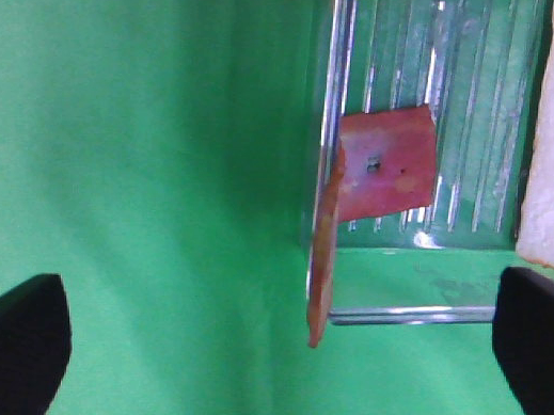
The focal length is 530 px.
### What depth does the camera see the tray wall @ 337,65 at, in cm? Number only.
15.5

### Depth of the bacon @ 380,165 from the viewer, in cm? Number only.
21.2

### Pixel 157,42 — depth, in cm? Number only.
18.8

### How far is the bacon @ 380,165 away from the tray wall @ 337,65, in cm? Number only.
6.6

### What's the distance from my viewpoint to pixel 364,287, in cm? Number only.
19.5

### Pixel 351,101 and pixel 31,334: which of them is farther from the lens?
pixel 351,101

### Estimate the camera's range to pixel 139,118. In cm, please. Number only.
19.5

